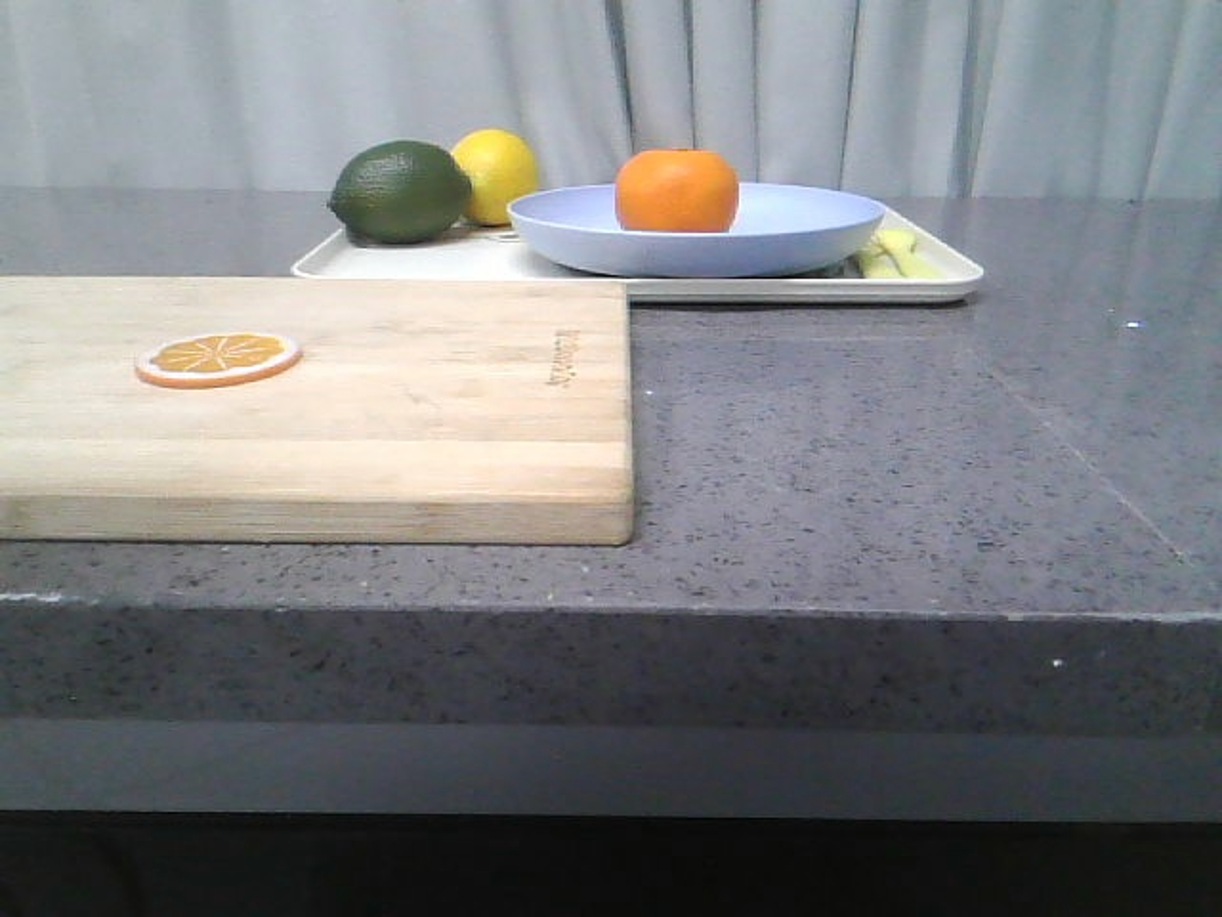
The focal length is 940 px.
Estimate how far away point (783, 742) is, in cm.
28.6
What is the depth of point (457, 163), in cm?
64.1
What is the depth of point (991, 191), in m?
0.826
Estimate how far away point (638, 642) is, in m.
0.248
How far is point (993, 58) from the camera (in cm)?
79.9
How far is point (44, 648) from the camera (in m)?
0.252
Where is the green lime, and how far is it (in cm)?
(409, 190), 59.0 cm
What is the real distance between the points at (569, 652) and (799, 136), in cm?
67.0
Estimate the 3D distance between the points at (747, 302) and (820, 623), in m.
0.278
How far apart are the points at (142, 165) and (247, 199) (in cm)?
9.2
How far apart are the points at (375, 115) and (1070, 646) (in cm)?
75.4
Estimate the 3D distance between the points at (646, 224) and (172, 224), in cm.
52.8
